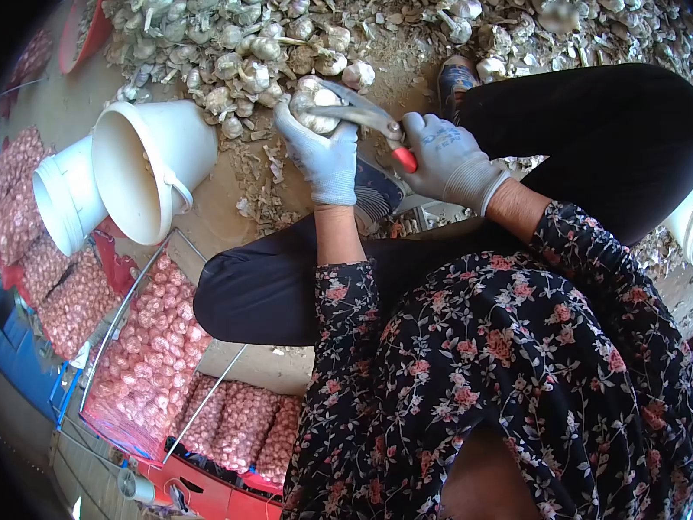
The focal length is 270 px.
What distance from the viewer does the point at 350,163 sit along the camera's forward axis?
0.29 meters

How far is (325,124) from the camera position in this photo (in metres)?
0.27

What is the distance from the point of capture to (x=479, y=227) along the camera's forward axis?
15.30 inches

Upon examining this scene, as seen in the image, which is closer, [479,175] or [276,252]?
[479,175]

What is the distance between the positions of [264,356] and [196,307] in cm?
94.6

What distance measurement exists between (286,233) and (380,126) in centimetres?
24.9

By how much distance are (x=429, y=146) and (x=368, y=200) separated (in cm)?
25.6

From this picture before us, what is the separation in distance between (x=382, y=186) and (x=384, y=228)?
0.13 metres

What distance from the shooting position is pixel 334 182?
0.975 ft

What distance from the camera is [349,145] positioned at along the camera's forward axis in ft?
0.94

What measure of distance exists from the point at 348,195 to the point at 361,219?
203 millimetres

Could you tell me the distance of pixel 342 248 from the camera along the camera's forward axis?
318 millimetres

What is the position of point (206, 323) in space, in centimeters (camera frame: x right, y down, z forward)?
(-23.6, 10.3, 39.5)

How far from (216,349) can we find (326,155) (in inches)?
58.04

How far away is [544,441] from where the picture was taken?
10.3cm

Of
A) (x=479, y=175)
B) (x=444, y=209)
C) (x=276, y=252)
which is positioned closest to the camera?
(x=479, y=175)

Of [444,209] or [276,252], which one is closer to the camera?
[276,252]

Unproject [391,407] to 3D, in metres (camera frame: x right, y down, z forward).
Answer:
(0.034, 0.117, 0.187)

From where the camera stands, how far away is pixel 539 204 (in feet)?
0.70

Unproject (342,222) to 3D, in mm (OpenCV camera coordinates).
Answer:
(-5, -44, 313)

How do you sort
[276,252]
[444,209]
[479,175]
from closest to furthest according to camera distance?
[479,175] → [276,252] → [444,209]

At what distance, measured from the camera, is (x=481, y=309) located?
8.09 inches
